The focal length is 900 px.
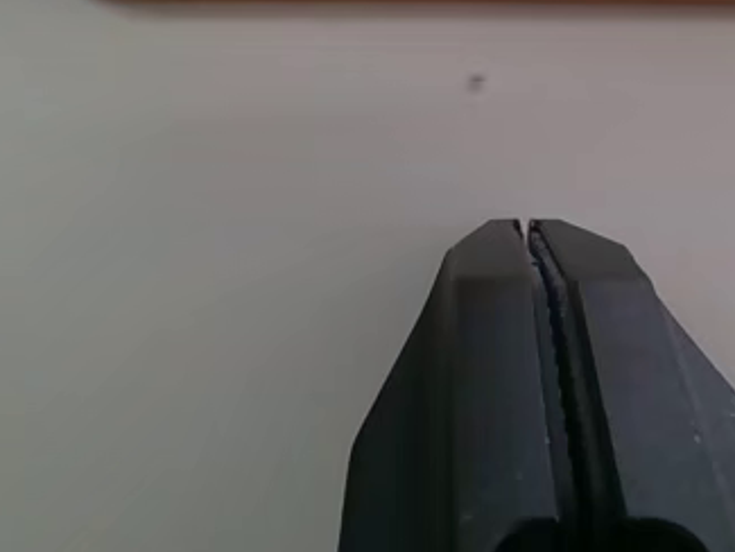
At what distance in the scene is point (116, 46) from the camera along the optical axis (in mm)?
114

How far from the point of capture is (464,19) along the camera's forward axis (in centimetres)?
11.6

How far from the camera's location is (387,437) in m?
0.068

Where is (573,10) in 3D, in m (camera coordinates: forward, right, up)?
(0.118, 0.028, 0.036)

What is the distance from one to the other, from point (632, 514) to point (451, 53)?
7.3 centimetres

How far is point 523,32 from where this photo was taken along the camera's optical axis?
0.381 ft

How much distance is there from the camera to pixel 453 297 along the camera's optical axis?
0.247ft

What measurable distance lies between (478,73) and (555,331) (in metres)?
0.052

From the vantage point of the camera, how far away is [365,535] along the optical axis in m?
0.063

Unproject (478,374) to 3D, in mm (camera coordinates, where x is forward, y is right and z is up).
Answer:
(68, 8, -7)

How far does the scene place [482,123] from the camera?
4.45 inches

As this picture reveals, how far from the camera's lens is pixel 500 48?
11.6 cm

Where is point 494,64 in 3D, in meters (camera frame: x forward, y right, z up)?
(0.115, 0.017, 0.028)

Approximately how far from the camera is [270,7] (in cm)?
11.5
